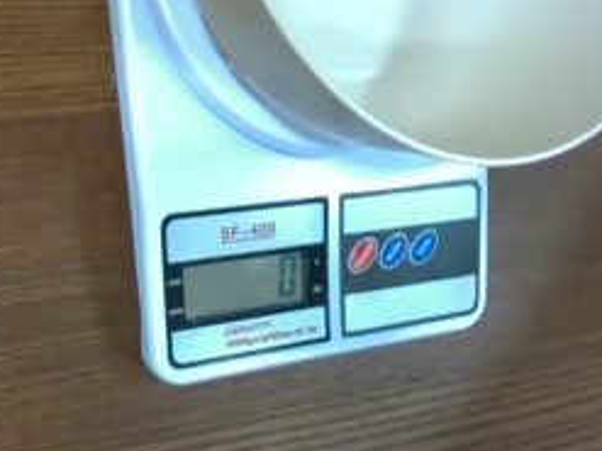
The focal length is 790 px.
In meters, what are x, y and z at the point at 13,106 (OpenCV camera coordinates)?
(-0.098, -0.042, 0.261)

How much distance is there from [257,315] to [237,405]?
0.04m

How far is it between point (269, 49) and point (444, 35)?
0.385ft

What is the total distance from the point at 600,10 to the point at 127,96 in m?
0.16

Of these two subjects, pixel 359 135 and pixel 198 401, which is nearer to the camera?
pixel 359 135

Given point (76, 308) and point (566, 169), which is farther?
point (566, 169)

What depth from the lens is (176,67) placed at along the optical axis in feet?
0.87

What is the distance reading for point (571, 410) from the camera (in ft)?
1.30

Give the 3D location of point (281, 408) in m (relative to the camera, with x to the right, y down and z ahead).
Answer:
(-0.008, 0.072, 0.315)

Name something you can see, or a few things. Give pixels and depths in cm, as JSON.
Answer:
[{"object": "display", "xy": [247, 279], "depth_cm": 28.7}]

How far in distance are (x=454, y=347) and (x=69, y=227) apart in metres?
0.18

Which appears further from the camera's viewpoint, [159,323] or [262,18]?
[159,323]

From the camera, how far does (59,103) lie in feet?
0.89

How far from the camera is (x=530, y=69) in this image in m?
0.29

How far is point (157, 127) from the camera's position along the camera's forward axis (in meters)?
0.27

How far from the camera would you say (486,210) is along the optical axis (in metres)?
0.35

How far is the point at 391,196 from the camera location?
31.9cm

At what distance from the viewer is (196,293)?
27.6cm
